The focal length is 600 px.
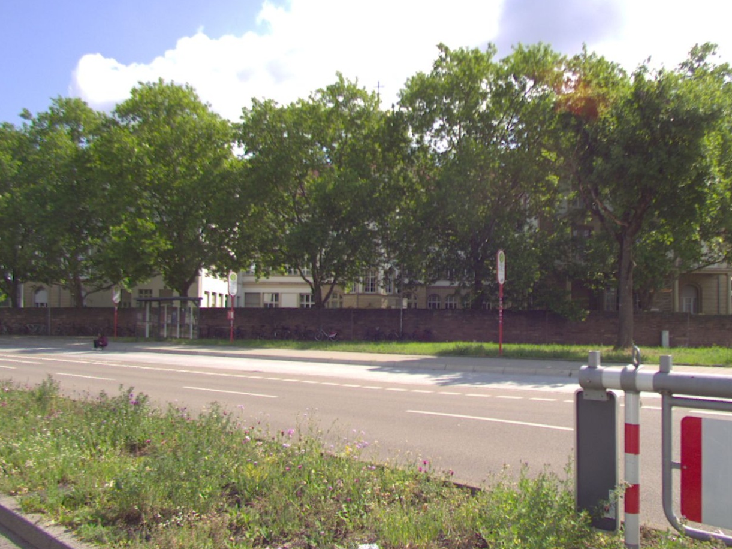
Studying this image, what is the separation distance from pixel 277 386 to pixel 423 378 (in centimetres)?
428

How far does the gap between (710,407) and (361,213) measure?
2954cm

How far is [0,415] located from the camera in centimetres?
762

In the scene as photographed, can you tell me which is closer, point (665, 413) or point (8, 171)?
point (665, 413)

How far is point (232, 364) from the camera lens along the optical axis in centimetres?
2179

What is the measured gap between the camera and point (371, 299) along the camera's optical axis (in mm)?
70274

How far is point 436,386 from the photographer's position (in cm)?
1375

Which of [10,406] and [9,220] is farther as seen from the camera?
[9,220]

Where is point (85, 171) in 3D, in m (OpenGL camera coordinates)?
(-18.85, 6.70, -42.70)

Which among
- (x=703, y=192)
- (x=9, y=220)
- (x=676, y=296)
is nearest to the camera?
(x=703, y=192)

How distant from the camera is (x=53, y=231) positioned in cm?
4108

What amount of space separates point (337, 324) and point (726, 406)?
108 feet

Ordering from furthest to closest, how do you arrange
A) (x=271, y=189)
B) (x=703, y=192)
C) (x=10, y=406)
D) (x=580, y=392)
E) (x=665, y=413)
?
(x=271, y=189) → (x=703, y=192) → (x=580, y=392) → (x=665, y=413) → (x=10, y=406)

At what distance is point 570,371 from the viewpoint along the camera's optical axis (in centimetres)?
1512

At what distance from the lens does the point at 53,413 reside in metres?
7.43

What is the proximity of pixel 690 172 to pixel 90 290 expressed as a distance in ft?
184

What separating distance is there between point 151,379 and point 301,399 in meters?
6.21

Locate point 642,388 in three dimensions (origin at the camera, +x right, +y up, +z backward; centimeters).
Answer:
(593, -236, -1226)

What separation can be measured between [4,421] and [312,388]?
6749 mm

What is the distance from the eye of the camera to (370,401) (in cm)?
1007

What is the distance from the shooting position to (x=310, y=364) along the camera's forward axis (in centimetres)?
2125

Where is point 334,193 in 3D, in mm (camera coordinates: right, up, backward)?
(-1778, 4506, -35140)

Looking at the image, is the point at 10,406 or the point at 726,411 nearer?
the point at 10,406
